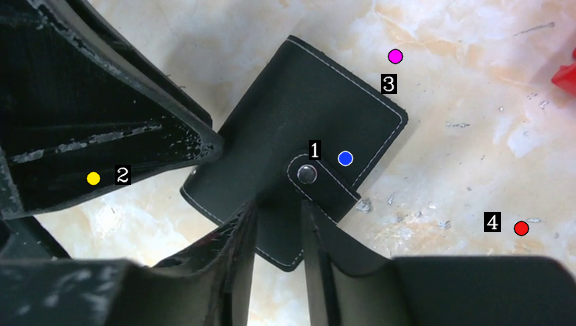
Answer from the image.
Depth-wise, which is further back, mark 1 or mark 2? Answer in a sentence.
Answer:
That's mark 1.
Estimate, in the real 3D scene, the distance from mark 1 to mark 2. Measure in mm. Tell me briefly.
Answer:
Approximately 112 millimeters.
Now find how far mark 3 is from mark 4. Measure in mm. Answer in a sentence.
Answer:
It's about 111 millimeters.
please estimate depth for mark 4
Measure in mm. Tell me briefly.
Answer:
Looks like 150 millimeters.
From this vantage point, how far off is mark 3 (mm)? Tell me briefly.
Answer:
Roughly 154 millimeters from the viewpoint.
